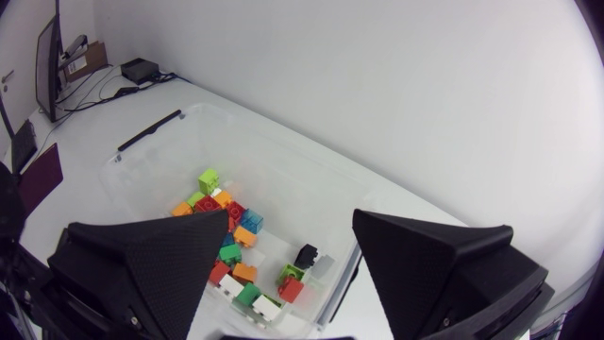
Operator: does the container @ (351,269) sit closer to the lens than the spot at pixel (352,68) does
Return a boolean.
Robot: True
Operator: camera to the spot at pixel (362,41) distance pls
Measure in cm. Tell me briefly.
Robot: 36.5 centimetres or so.
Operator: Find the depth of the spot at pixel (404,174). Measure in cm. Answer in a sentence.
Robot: The spot at pixel (404,174) sits about 47.7 centimetres away.
